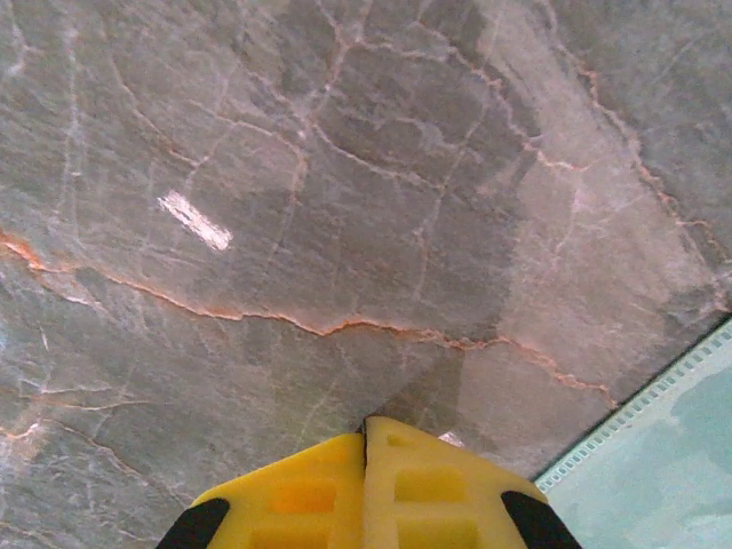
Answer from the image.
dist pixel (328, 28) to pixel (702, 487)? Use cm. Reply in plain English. The actual distance between pixel (328, 28) and pixel (702, 487) is close to 11.6cm.
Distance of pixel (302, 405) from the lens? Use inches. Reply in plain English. From the lens, pixel (302, 405) is about 3.5in away.
